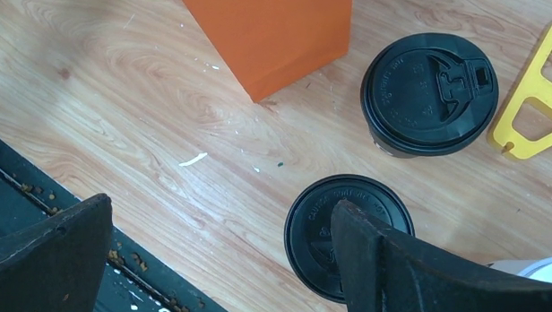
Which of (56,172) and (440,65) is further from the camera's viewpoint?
(56,172)

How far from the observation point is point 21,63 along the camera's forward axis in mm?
469

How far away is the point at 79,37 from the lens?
1.517 feet

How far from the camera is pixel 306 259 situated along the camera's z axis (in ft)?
0.88

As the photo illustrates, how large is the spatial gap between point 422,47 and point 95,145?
0.36 m

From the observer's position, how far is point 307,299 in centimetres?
37.7

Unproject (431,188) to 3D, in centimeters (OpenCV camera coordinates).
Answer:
(14.5, 3.1, 37.8)

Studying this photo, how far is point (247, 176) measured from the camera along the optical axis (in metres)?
0.40

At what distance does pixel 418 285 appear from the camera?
0.08m

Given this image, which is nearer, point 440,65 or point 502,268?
point 440,65

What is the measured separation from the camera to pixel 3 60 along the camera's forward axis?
47.4cm

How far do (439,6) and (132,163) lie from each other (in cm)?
36.5

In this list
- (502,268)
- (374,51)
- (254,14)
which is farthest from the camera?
(374,51)

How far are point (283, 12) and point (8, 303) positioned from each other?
0.820ft

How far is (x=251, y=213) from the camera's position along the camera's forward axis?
39.7 cm

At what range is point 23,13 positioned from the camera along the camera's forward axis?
48.1 cm

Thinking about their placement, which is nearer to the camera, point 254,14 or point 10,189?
point 254,14

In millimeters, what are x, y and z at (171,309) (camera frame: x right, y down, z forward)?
(-111, 163, 397)

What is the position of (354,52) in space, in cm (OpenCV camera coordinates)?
(8.0, -10.8, 41.0)

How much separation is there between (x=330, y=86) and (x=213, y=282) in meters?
0.24

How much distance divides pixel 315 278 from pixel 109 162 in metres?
0.28

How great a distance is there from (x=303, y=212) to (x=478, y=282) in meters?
0.21

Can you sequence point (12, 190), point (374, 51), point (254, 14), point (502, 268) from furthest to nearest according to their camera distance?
1. point (12, 190)
2. point (374, 51)
3. point (502, 268)
4. point (254, 14)
